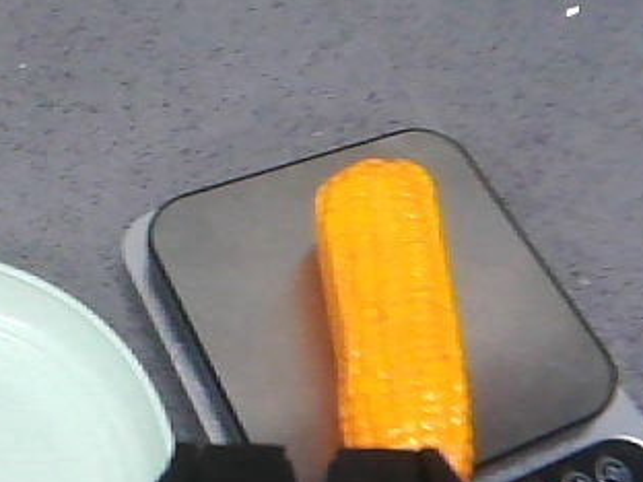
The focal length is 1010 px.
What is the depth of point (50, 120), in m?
0.439
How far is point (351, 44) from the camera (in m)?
0.492
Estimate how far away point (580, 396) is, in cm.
35.6
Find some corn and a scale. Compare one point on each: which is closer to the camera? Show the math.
Corn: at (404, 396), depth ≈ 30.6 cm
Scale: at (580, 474), depth ≈ 35.4 cm
Compare the depths: 30.6 < 35.4
Answer: corn
